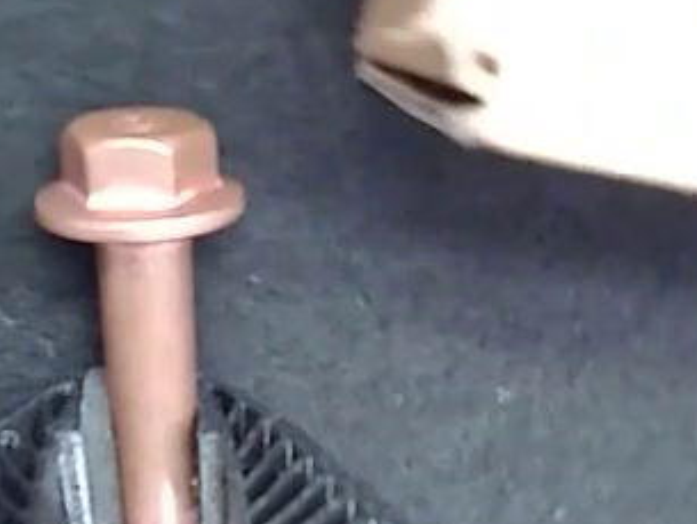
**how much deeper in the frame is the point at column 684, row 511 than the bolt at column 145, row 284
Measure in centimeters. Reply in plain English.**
In this image, the point at column 684, row 511 is behind the bolt at column 145, row 284 by roughly 5.4 centimetres.

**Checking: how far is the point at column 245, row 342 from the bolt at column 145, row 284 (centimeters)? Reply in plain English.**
In the real scene, the point at column 245, row 342 and the bolt at column 145, row 284 are separated by 3.4 centimetres, point to point.

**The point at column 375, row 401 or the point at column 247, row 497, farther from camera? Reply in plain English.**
Of the point at column 375, row 401 and the point at column 247, row 497, the one farther from the camera is the point at column 375, row 401.

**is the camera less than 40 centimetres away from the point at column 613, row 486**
Yes.

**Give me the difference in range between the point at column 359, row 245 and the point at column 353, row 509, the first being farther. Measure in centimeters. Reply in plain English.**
The point at column 359, row 245 is farther from the camera than the point at column 353, row 509 by 4.2 centimetres.

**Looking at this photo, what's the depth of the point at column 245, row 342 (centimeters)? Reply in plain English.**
Seen from the camera, the point at column 245, row 342 lies at a depth of 14.7 centimetres.

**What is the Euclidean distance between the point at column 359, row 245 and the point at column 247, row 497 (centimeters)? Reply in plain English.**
The point at column 247, row 497 lies at a distance from the point at column 359, row 245 of about 4.6 centimetres.

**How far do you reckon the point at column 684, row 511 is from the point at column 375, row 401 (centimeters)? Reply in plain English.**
Measured point to point, the point at column 684, row 511 and the point at column 375, row 401 are 5.3 centimetres apart.

